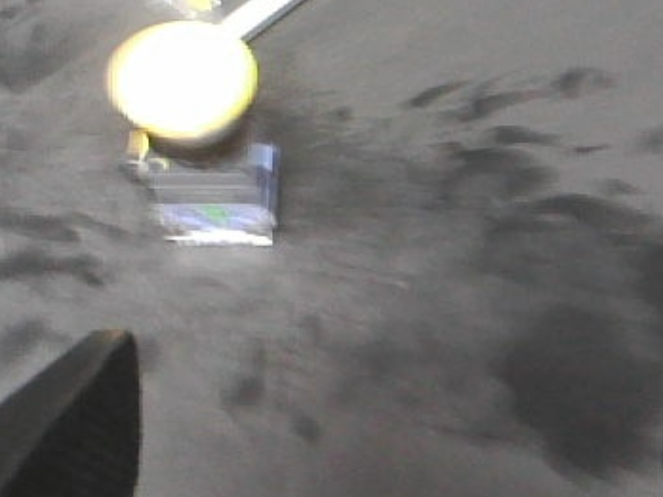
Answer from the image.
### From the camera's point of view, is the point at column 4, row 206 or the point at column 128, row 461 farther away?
The point at column 4, row 206.

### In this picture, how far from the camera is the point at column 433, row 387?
About 11.7 in.

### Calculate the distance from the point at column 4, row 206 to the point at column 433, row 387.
About 6.3 in.

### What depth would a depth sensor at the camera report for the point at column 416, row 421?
About 11.5 in.

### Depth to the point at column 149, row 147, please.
About 11.6 in.

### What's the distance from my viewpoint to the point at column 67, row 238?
About 13.0 in.

